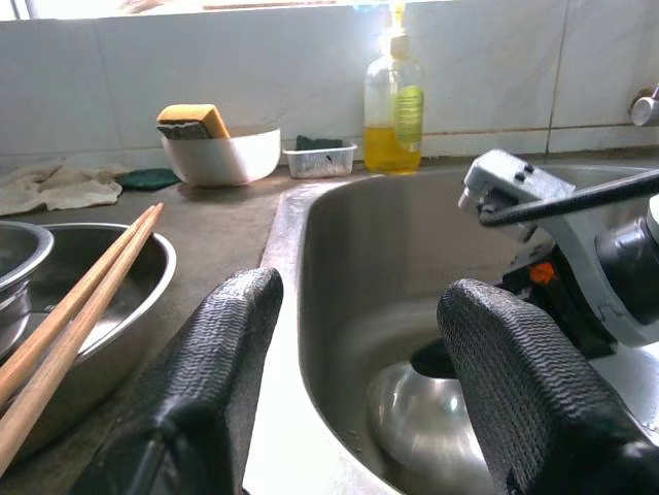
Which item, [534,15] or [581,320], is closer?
[581,320]

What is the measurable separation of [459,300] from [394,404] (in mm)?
283

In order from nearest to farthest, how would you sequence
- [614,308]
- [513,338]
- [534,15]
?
[513,338], [614,308], [534,15]

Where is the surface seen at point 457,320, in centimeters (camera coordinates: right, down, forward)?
(2.8, 1.7, 9.5)

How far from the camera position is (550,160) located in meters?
0.53

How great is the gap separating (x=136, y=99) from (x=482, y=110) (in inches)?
17.54

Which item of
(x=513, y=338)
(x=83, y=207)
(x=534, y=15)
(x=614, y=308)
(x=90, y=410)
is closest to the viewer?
(x=513, y=338)

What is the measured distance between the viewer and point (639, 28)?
20.21 inches

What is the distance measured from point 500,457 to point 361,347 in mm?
396

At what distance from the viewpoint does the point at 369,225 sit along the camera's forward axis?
483mm

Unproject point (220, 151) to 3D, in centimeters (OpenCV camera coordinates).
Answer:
(-11.6, -9.8, 43.2)

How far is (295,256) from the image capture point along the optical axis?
27.8cm

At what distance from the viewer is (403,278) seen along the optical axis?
1.721 ft

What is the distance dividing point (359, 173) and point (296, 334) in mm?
344

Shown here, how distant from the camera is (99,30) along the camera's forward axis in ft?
1.66

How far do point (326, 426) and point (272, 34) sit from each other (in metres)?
0.49

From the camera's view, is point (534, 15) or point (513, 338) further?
point (534, 15)

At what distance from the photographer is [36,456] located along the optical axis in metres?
0.13

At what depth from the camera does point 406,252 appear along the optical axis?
0.52 metres

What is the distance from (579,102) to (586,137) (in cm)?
4.8

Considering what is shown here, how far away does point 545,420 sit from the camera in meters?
0.06

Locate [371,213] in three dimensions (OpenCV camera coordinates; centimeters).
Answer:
(4.4, -3.7, 48.5)

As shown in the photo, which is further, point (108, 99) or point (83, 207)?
point (108, 99)
